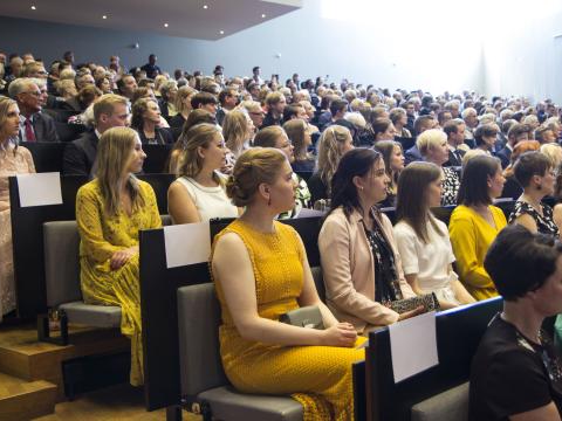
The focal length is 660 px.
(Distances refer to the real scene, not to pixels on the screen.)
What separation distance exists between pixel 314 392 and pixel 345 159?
1059mm

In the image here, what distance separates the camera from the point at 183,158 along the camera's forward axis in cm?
314

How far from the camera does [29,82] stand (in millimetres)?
4739

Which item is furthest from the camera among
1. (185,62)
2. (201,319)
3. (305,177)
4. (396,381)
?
(185,62)

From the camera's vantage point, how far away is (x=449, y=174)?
4.95 meters

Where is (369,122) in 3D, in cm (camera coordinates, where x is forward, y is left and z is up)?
(724, -97, 97)

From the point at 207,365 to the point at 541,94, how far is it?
20268mm

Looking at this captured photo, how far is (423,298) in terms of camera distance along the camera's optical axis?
2566 millimetres

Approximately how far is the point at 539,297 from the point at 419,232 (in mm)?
1296

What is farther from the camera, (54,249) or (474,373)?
(54,249)

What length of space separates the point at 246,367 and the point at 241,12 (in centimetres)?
1308

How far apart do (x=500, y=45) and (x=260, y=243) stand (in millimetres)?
21747

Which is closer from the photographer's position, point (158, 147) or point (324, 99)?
point (158, 147)

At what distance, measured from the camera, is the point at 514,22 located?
2094cm

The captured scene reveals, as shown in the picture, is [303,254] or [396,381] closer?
[396,381]

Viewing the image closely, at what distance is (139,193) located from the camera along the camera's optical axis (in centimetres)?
311

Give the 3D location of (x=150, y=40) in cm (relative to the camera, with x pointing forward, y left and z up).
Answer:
(1741, 344, 449)

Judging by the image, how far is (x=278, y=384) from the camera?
2012 millimetres

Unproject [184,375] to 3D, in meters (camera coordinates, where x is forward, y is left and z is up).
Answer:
(2.10, 0.31, -0.53)

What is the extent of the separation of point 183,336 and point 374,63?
19.4m

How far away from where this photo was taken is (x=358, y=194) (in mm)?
2700

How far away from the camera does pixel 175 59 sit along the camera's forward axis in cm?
1758

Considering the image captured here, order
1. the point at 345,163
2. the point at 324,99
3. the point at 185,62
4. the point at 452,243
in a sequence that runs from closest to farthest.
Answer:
the point at 345,163 < the point at 452,243 < the point at 324,99 < the point at 185,62
